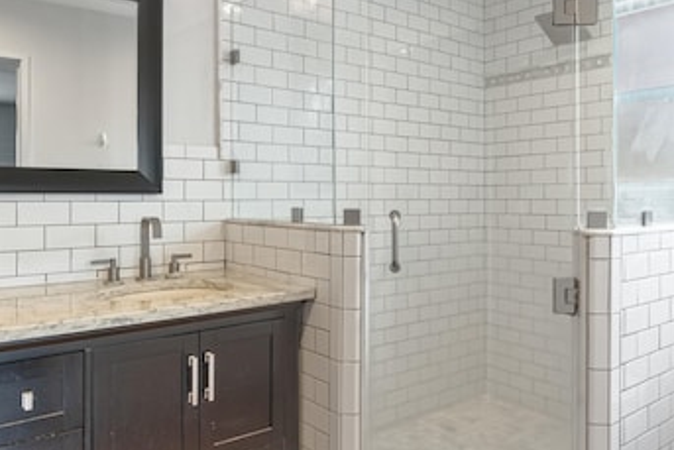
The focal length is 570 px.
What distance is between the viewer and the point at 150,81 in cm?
233

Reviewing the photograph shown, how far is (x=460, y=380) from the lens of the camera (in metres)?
2.99

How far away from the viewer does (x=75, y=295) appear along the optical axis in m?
2.05

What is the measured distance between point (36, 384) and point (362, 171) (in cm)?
146

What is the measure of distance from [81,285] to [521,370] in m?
1.90

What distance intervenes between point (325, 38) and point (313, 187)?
659 millimetres

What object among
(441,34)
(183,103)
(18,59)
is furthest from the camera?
(441,34)

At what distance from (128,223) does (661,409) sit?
209cm

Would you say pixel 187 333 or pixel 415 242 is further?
pixel 415 242

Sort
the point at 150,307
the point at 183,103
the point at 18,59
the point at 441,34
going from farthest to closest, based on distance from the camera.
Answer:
the point at 441,34, the point at 183,103, the point at 18,59, the point at 150,307

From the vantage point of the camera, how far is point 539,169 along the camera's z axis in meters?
2.71

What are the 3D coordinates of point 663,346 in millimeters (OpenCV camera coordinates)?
(1161, 429, 2019)

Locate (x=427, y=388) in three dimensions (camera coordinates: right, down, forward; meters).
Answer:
(0.45, 0.79, 2.85)

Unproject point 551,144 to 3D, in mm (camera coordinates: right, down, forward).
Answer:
(1003, -380, 2622)

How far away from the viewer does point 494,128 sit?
2921 millimetres

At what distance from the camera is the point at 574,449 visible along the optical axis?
74.8 inches

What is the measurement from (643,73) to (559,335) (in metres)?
1.02

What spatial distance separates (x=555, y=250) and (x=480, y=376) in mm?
992

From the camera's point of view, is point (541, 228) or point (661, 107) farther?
point (541, 228)

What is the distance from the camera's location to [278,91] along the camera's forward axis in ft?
8.18

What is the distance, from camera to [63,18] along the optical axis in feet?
7.08

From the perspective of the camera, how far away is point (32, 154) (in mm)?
2096

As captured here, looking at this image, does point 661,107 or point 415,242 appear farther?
point 415,242
